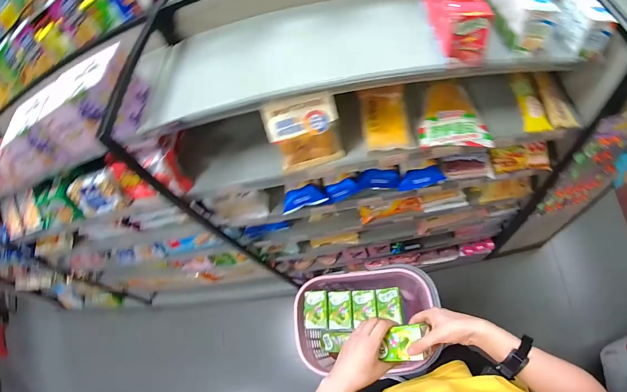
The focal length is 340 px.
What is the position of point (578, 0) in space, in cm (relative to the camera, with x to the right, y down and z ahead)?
(43.9, -35.3, 38.4)

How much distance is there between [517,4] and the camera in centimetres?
40.2

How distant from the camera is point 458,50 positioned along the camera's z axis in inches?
18.10

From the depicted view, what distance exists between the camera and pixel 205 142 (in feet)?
2.591

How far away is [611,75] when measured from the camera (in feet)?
1.432

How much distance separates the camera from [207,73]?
618 millimetres

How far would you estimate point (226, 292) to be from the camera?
5.414ft

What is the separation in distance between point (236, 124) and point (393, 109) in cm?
38.5

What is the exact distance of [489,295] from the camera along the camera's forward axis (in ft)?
4.725

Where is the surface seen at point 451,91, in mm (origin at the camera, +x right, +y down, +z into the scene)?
(291, -229, 669)

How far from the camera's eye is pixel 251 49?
605 millimetres

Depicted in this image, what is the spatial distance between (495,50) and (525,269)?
4.843ft

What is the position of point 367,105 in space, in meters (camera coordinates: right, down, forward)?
(0.103, -0.180, 0.652)

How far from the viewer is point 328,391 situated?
0.495 meters
